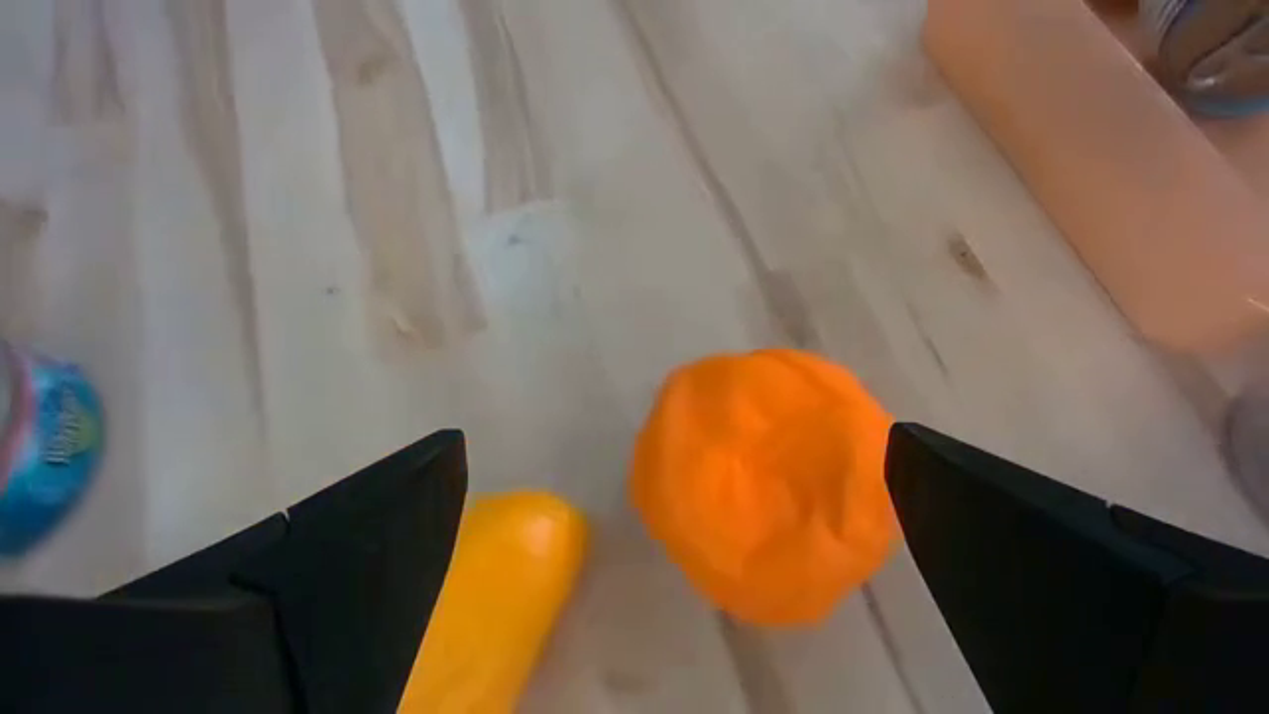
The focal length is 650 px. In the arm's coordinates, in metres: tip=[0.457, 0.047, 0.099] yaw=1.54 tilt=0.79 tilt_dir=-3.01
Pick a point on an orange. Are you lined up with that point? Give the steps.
Orange: pixel (760, 496)
Spot straight below the gripper: (709, 515)
Error right in the picture ~ 0.012 m
Error up in the picture ~ 0.003 m
Picture right, in the arm's axes = (cos(yaw), sin(yaw)) = (cos(1.54), sin(1.54)) = (0.031, 1.000)
Picture up, in the arm's axes = (-sin(yaw), cos(yaw)) = (-1.000, 0.031)
Move = error right * picture right + error up * picture up = 0.012 * (0.031, 1.000) + 0.003 * (-1.000, 0.031) = (-0.003, 0.012) m
Target = tip + move = (0.457, 0.047) + (-0.003, 0.012) = (0.454, 0.059) m
Distance to move = sqrt((-0.003)**2 + 0.012**2) = 0.012 m
Lined up (within 0.02 m)? 0.012 < 0.02, so yes
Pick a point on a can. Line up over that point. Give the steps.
Can: pixel (50, 403)
Spot straight below the gripper: (709, 515)
Error right in the picture ~ -0.223 m
Error up in the picture ~ 0.045 m
Picture right, in the arm's axes = (cos(yaw), sin(yaw)) = (cos(1.54), sin(1.54)) = (0.031, 1.000)
Picture up, in the arm's axes = (-sin(yaw), cos(yaw)) = (-1.000, 0.031)
Move = error right * picture right + error up * picture up = -0.223 * (0.031, 1.000) + 0.045 * (-1.000, 0.031) = (-0.052, -0.222) m
Target = tip + move = (0.457, 0.047) + (-0.052, -0.222) = (0.405, -0.175) m
Distance to move = sqrt((-0.052)**2 + (-0.222)**2) = 0.228 m
Lined up already (within 0.02 m)? 0.228 >= 0.02, so no
